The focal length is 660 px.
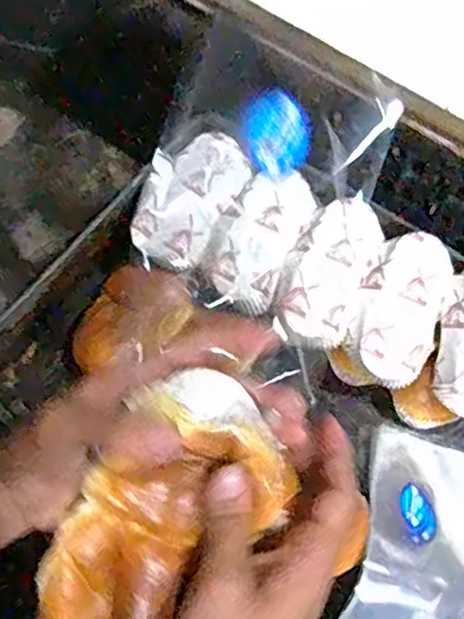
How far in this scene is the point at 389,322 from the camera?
574mm

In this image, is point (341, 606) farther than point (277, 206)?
No

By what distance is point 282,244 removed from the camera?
24.15 inches

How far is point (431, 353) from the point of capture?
583 millimetres

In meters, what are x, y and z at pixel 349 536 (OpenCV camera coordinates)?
(0.098, 0.190, 0.548)

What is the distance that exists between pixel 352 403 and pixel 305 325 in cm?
9.5

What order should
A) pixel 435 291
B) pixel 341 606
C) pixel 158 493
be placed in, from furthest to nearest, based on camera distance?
pixel 435 291, pixel 341 606, pixel 158 493

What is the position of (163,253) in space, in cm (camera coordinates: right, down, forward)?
(-6.3, -5.2, 61.9)

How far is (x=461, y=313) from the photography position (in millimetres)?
573

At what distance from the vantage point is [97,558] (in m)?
0.302

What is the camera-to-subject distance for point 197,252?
621 millimetres

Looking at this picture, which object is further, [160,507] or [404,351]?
[404,351]

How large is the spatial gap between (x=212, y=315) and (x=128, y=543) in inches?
12.77

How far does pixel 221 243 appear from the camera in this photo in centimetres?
60.6

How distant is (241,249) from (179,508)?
1.110 ft

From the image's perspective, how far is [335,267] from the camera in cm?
59.4

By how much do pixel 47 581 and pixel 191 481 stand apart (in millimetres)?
77

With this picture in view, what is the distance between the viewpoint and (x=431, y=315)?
1.916 ft

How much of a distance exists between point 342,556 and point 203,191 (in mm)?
351

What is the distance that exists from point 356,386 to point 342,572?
0.167 m

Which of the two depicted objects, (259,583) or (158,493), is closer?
(259,583)

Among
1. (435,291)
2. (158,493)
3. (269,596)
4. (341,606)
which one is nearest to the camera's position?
(269,596)

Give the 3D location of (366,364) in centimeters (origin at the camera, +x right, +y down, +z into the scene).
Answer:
(11.7, 4.8, 56.3)
